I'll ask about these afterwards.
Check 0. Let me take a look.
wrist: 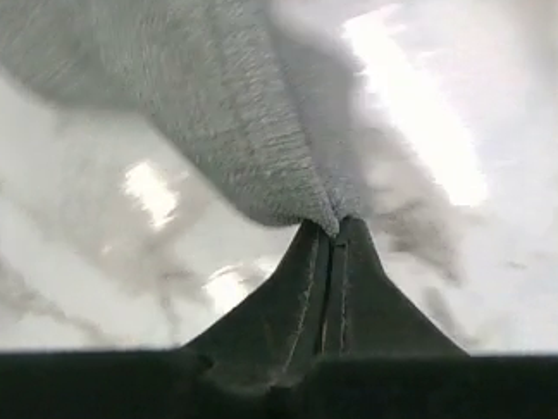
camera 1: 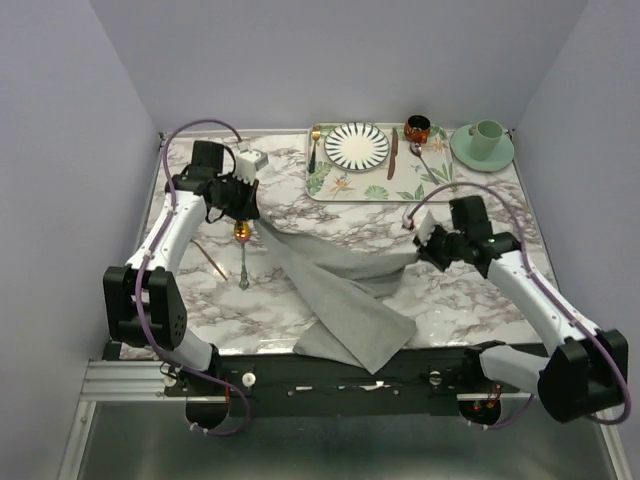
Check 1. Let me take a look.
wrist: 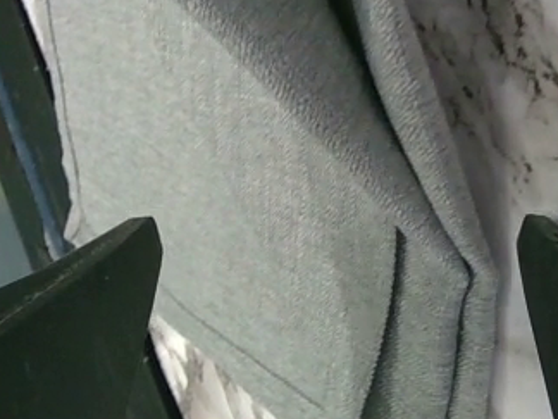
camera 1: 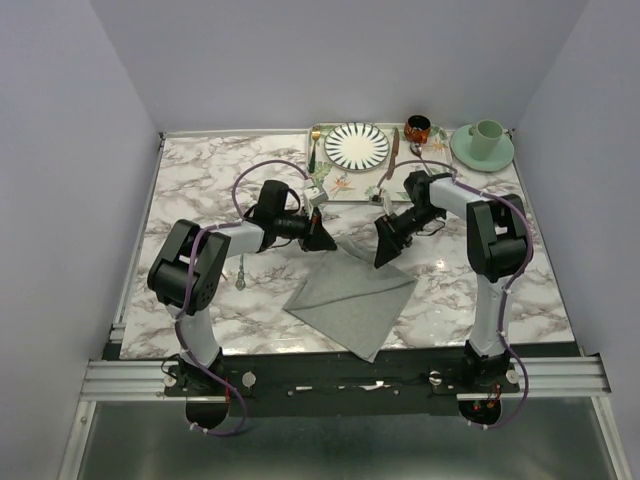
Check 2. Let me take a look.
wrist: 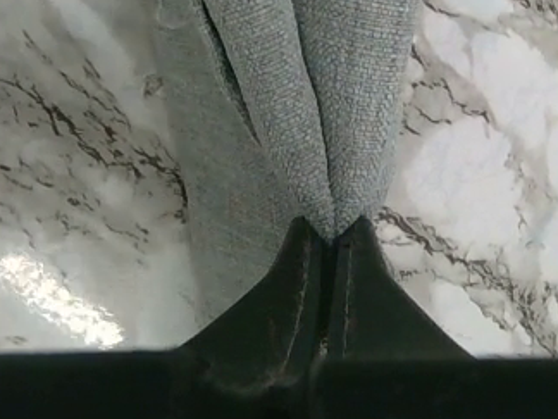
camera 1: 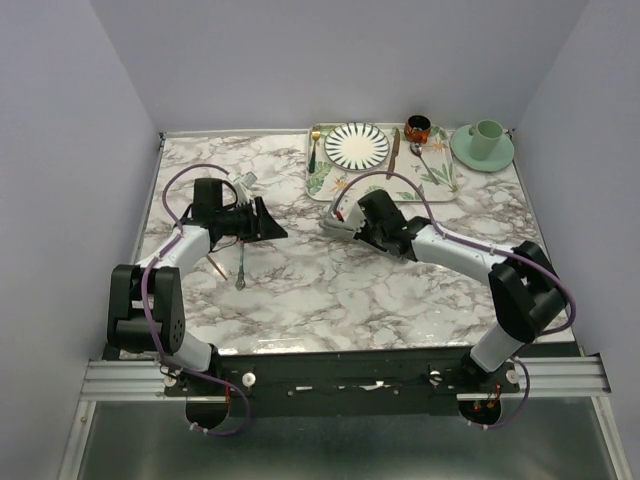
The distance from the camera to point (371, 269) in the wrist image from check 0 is 4.4 inches.
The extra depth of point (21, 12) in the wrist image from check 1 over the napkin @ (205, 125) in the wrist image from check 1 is 4.8 inches.
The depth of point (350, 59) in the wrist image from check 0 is 9.2 inches.
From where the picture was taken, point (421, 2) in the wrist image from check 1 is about 6.0 inches away.
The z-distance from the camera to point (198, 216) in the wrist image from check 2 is 7.5 inches.
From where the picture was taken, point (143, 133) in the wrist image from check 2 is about 7.5 inches away.
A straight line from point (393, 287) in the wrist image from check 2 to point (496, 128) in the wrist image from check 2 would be 6.0 inches long.
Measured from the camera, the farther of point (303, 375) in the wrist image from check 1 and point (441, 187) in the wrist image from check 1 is point (303, 375) in the wrist image from check 1.
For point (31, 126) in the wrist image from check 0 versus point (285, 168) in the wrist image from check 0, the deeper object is point (31, 126) in the wrist image from check 0.
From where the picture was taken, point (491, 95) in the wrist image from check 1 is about 5.7 inches away.
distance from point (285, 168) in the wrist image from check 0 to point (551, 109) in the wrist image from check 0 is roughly 5.2 inches
